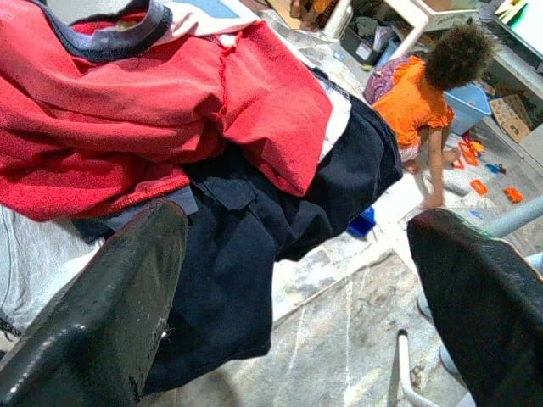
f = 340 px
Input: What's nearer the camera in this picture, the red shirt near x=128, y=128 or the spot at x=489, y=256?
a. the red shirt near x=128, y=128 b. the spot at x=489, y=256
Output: b.
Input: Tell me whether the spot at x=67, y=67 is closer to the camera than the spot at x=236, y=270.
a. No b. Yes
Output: b.
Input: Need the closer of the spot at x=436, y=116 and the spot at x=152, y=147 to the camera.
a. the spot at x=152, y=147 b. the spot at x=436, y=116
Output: a.
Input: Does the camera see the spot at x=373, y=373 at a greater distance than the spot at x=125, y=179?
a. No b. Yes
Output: b.
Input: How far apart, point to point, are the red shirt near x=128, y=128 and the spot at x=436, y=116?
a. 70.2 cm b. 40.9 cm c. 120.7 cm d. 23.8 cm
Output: c.
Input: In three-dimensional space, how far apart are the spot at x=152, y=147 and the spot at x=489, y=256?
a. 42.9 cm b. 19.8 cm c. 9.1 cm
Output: b.
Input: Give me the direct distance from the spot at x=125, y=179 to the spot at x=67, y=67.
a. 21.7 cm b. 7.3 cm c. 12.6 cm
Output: b.
